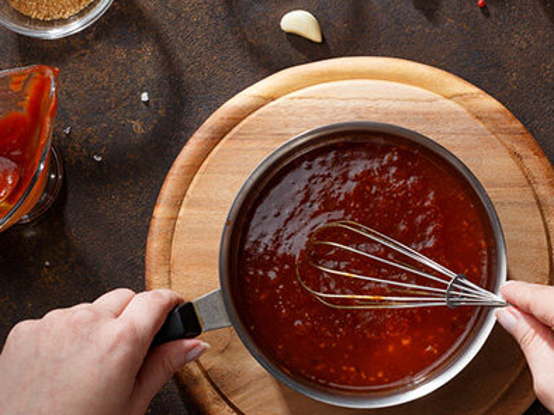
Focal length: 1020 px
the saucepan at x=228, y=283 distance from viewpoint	0.58 metres
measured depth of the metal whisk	0.59 metres
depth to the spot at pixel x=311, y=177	0.60 metres
